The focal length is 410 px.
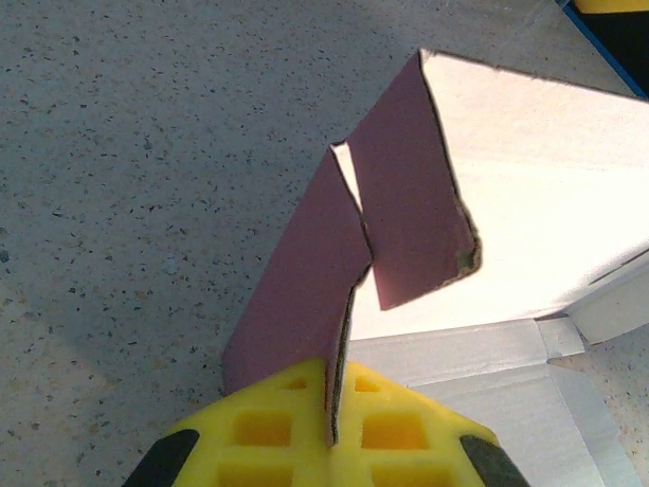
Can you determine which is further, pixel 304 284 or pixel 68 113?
pixel 68 113

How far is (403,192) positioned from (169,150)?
0.621 ft

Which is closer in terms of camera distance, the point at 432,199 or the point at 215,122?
the point at 432,199

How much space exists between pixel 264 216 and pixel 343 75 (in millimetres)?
156

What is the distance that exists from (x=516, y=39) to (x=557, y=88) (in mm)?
514

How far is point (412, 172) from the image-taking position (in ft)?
0.204

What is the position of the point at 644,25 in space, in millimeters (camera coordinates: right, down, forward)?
(474, -322, 605)

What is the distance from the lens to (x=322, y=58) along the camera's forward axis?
0.318m

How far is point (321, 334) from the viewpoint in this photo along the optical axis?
0.281 feet

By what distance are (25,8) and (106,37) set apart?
4.2 cm

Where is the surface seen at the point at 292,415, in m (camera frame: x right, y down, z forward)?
(-0.005, 0.029, 0.069)

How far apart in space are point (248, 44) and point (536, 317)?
0.880 feet

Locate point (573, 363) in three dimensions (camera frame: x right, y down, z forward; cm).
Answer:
(15.7, 7.6, 25.9)

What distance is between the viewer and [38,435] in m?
0.142

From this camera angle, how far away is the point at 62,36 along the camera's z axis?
0.231m

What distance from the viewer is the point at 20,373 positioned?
0.487ft

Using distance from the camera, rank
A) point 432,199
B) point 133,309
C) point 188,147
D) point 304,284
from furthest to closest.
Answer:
point 188,147 → point 133,309 → point 304,284 → point 432,199

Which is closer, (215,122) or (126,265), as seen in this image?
(126,265)

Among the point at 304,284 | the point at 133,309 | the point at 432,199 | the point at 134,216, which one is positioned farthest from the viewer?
the point at 134,216

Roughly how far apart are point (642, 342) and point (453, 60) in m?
0.333

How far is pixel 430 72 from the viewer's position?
6.3 cm

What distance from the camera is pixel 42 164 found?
0.190 m

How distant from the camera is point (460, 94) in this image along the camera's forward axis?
2.70 inches
